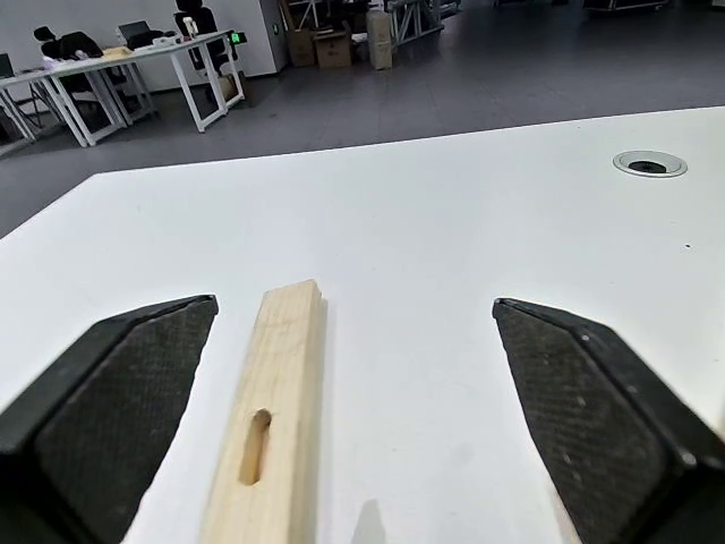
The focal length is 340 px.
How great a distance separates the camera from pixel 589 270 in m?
0.249

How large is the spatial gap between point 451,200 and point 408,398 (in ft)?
0.734

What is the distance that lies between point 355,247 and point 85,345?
255 millimetres

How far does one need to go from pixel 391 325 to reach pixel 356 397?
2.24 inches

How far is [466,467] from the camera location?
16.4 centimetres

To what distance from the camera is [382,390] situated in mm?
201

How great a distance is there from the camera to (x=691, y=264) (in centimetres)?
23.8

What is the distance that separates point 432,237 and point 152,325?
26.2 cm

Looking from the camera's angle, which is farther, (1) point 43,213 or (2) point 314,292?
(1) point 43,213

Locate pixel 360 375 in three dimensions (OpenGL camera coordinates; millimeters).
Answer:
(-1, -53, -211)

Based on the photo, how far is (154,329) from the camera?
74 millimetres

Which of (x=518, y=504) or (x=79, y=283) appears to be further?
(x=79, y=283)

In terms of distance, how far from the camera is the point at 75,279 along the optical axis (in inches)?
13.50

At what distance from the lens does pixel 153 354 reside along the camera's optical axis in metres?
0.073

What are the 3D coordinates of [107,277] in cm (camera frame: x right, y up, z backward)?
(-25.0, 1.2, -33.9)

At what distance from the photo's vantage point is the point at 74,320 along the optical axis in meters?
0.298

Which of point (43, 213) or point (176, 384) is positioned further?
point (43, 213)

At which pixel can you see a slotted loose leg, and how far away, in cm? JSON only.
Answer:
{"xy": [272, 430], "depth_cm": 16.3}
